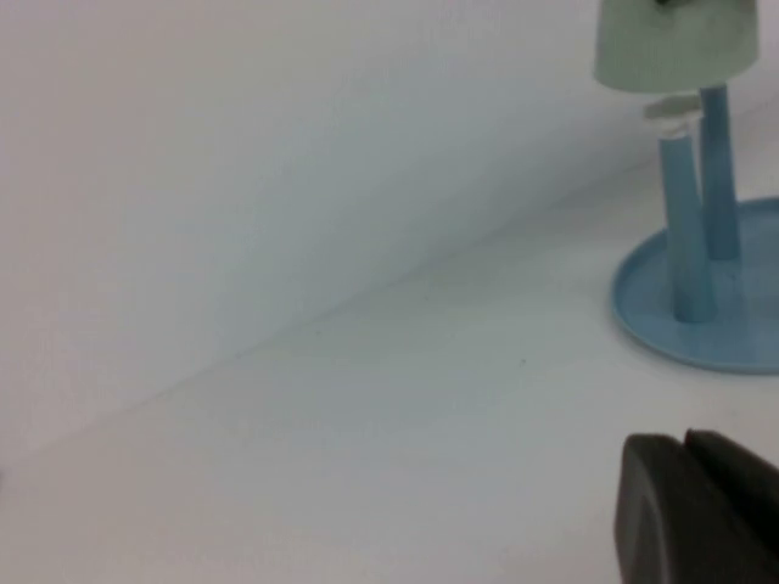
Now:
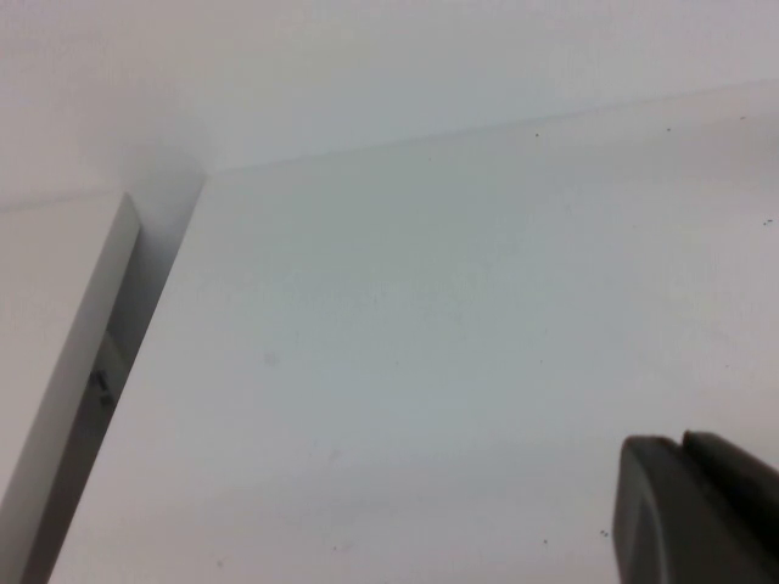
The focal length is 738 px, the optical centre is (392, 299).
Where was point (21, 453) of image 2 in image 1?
out of view
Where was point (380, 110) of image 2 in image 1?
[169, 352]
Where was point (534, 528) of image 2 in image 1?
out of view
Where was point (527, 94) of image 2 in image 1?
[302, 297]
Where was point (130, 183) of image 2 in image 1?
out of view
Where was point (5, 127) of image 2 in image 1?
out of view
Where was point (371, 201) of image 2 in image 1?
[181, 446]
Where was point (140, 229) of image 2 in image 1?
out of view
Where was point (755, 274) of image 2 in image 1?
[528, 417]
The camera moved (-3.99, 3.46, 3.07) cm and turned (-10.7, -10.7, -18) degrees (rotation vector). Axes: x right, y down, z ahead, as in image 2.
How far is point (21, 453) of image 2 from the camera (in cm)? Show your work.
In image 1: out of view, so can't triangulate
Depth by eye ≈ 33.9 cm
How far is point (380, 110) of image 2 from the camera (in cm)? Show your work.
In image 1: (169, 352)
Lens distortion: small
Corrected for the turn = (169, 352) rotated by (10.7, 10.7, 18) degrees = (326, 167)
Shift in y = 167 - 110 = 57 px
Pixels from centre = 167 - 299 = -132 px
Depth = (focal length × move down - pixels from centre × move ahead) / shift = (738 × 3.46 - (-132) × 3.07) / 57 = (2553.48 - (-405.24)) / 57 = 2958.72 / 57 = 51.9 cm
